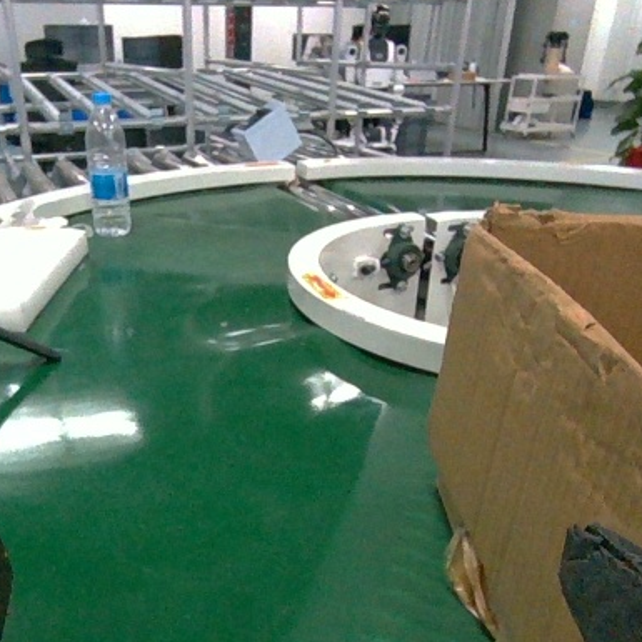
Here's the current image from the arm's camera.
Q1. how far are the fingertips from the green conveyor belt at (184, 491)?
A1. 41.2 cm.

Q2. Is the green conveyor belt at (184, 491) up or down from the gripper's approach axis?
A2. Down.

